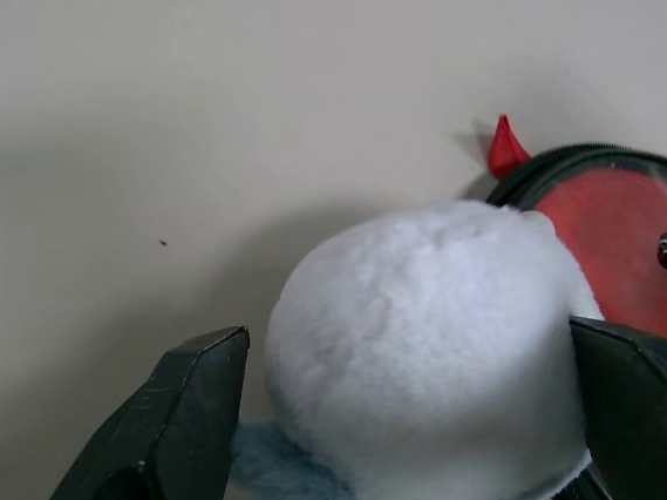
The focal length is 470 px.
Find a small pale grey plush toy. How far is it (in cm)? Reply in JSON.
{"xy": [421, 370], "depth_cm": 7.7}
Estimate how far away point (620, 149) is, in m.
0.199
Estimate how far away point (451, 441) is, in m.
0.079
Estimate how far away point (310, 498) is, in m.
0.082
